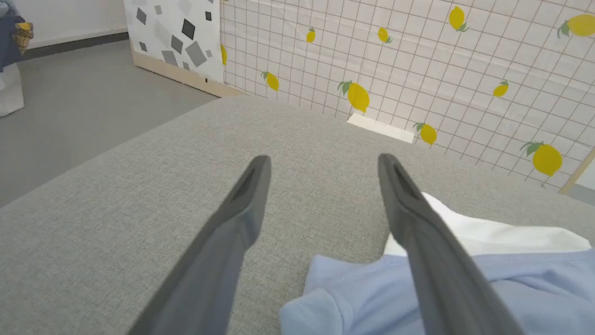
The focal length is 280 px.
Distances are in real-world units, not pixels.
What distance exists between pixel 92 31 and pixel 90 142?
3.277ft

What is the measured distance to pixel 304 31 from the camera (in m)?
0.893

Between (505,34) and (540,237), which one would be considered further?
(505,34)

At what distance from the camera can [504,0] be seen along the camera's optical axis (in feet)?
2.011

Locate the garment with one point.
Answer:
(546, 295)

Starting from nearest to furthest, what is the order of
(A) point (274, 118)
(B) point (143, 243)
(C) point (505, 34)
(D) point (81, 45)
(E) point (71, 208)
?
(B) point (143, 243)
(E) point (71, 208)
(A) point (274, 118)
(C) point (505, 34)
(D) point (81, 45)

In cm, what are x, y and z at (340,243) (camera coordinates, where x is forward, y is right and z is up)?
(24.4, 3.7, -6.6)

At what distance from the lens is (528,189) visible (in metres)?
0.352

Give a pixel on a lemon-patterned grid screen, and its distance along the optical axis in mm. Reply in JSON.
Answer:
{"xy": [433, 35], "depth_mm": 727}

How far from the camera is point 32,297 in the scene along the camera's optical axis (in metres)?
0.197

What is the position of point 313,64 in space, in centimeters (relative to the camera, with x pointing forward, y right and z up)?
(94.1, 5.6, 36.5)

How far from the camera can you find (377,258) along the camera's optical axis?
235 mm

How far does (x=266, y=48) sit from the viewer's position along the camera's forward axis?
3.260ft

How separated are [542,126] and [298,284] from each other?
2.888 ft

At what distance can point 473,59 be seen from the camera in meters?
0.712

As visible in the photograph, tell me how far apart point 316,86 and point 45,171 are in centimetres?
87.0

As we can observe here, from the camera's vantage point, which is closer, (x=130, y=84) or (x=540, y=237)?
(x=540, y=237)

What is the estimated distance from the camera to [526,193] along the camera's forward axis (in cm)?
34.1

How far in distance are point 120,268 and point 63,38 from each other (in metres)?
1.771
